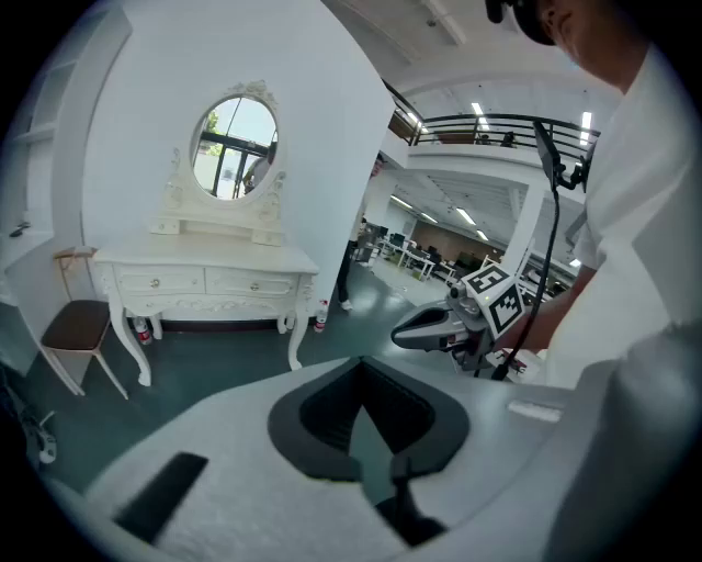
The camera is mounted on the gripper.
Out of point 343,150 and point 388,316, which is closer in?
point 343,150
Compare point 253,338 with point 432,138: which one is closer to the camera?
point 253,338
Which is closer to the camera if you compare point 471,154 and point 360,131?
point 360,131
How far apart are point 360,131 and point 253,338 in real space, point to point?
5.9 ft
